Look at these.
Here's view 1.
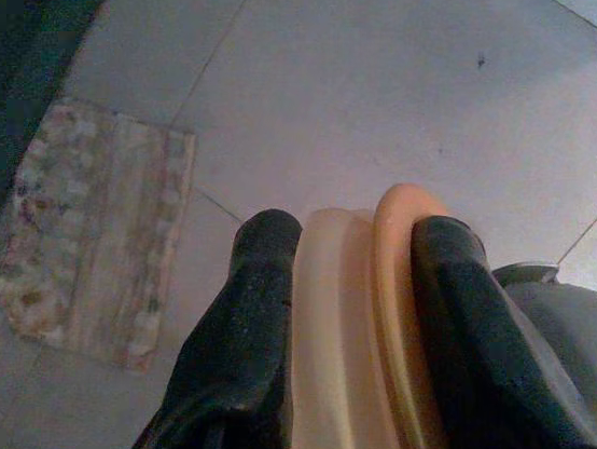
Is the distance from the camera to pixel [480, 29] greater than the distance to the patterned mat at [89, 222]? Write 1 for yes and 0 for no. 0
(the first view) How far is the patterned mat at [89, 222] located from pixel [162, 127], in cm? 20.7 cm
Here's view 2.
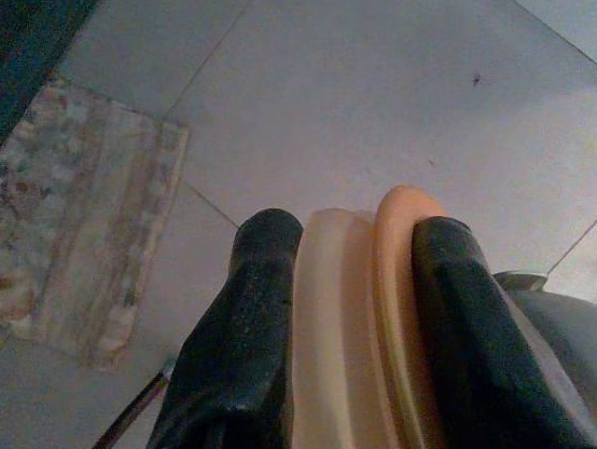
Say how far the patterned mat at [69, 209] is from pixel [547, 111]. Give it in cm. 74.2 cm
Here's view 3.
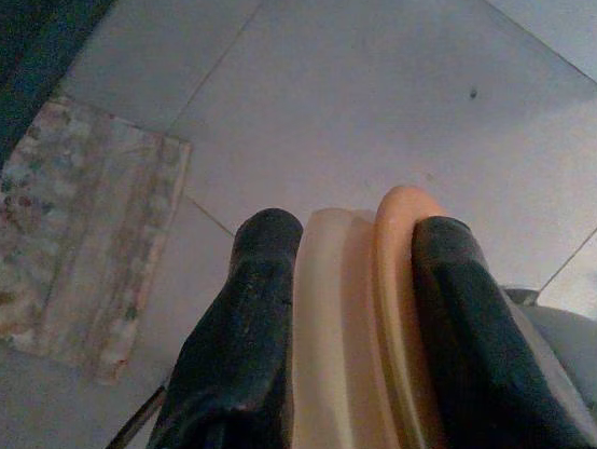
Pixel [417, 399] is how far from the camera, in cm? 6.5 cm
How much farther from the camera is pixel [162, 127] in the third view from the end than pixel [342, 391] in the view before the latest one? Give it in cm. 63.1 cm
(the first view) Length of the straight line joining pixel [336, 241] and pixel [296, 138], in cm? 58.5 cm
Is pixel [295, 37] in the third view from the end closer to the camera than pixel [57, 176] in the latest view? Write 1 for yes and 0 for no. 1
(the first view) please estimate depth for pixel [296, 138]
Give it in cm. 65.8 cm
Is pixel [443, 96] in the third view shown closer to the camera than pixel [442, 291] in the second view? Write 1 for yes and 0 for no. 0
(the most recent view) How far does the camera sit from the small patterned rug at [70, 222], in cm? 73.3 cm
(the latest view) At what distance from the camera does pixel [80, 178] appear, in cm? 72.5 cm
